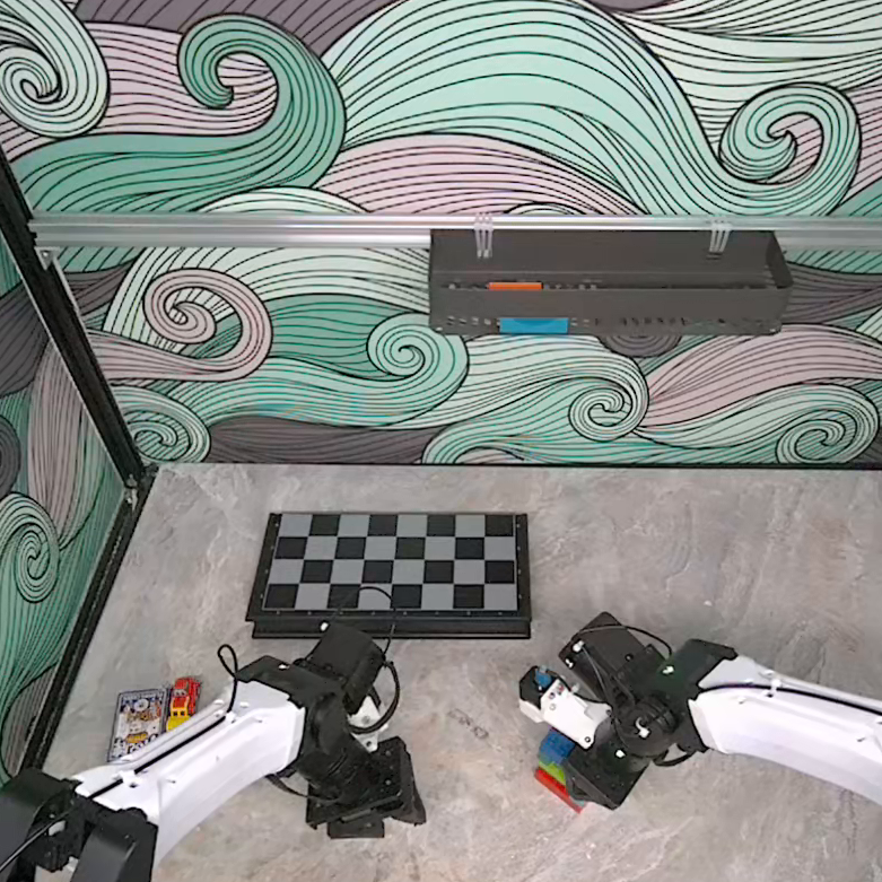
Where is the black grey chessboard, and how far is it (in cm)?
(425, 575), 106.1 cm
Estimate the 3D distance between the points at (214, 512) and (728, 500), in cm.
75.1
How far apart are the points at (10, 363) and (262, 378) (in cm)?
31.0
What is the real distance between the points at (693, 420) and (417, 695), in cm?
58.4
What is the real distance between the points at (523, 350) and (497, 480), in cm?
20.4
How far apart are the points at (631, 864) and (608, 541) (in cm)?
44.6
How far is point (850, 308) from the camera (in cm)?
107.4
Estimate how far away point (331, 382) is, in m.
1.171
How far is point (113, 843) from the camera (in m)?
0.437
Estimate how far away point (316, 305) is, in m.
1.072
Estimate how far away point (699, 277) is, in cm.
95.6
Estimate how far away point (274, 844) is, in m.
0.880
